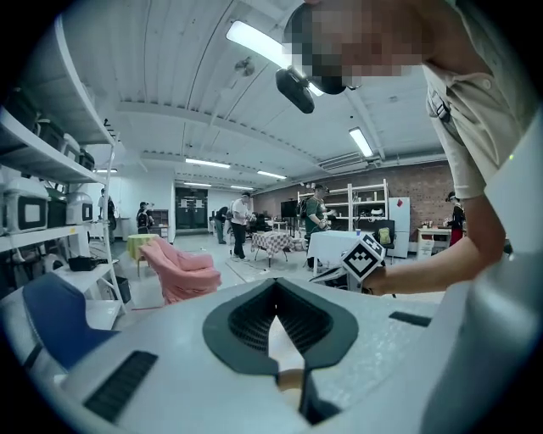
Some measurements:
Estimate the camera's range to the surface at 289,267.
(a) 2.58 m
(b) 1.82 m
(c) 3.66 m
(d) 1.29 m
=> (a)
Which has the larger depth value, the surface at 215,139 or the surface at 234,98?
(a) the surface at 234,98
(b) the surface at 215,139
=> (b)
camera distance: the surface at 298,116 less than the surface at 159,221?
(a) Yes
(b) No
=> (a)
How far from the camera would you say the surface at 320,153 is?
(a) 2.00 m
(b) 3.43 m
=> (b)
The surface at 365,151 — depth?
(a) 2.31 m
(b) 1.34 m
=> (a)
